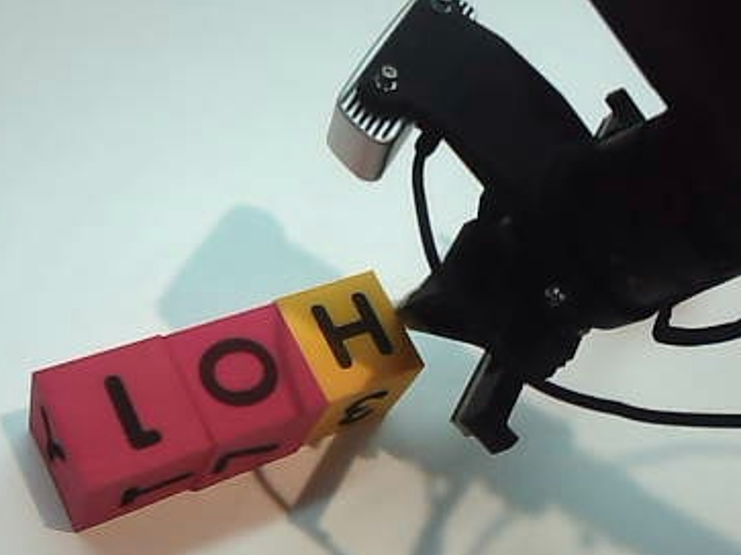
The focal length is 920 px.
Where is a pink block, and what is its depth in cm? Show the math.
Position in the image: (254, 386)
Edge pixels: (196, 408), (310, 372)
Span in the image = √((310 - 196)² + (408 - 372)²) = 120 px
True span ≈ 4.6 cm
Depth = focal length · true span / span in the image = 920 · 4.6 / 120 = 35.3 cm
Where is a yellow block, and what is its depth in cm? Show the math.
Position in the image: (343, 323)
Edge pixels: (330, 285), (369, 416)
Span in the image = √((369 - 330)² + (416 - 285)²) = 137 px
True span ≈ 5.8 cm
Depth = focal length · true span / span in the image = 920 · 5.8 / 137 = 38.9 cm
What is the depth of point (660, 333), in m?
0.361
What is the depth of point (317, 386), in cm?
35.0
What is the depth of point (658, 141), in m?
0.256
